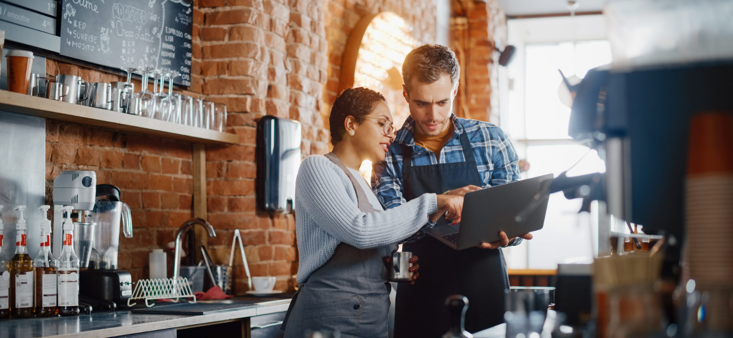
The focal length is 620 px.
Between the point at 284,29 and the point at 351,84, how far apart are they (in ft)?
2.12

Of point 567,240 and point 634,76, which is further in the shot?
point 567,240

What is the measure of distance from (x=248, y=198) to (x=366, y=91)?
4.09 feet

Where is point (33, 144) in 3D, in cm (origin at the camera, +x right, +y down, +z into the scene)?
(-123, -9, 228)

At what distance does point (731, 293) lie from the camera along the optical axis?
0.70 meters

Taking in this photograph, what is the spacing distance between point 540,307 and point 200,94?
7.61 ft

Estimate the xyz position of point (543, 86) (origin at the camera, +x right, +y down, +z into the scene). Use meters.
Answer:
(2.20, -1.03, 7.68)

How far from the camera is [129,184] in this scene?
2.68 meters

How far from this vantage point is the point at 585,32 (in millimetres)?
7535

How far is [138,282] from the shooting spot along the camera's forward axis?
2.59 meters

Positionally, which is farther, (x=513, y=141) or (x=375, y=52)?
(x=513, y=141)

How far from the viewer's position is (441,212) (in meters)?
1.89

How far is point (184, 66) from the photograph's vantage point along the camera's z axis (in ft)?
9.75

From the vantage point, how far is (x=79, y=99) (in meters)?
2.28

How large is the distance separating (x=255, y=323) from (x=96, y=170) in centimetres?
90

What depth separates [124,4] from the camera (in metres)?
2.69

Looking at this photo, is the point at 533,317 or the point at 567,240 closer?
the point at 533,317

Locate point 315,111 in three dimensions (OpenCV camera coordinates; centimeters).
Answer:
(-28, -32, 343)

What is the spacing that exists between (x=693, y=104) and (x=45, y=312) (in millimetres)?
2038

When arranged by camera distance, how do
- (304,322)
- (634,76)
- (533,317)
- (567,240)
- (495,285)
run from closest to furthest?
(634,76), (533,317), (304,322), (495,285), (567,240)

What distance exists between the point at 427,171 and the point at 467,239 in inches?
16.3

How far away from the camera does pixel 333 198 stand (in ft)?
5.59

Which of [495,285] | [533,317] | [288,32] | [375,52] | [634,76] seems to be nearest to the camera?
[634,76]
